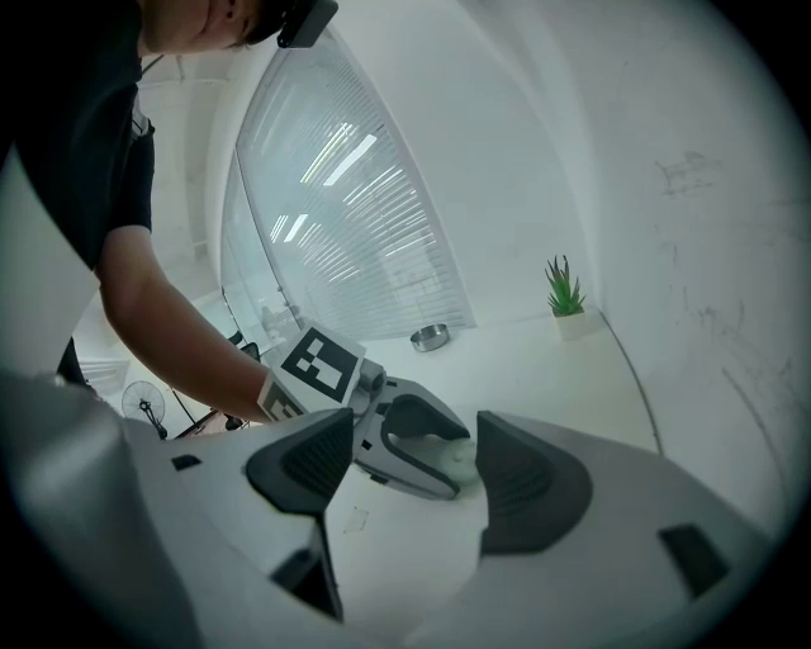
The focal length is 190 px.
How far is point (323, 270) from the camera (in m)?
0.771
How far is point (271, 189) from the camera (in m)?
0.736
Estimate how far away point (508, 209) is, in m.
0.340
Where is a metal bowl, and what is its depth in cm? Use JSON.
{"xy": [437, 339], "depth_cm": 48.4}
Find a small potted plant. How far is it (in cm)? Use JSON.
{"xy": [564, 301], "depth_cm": 27.0}
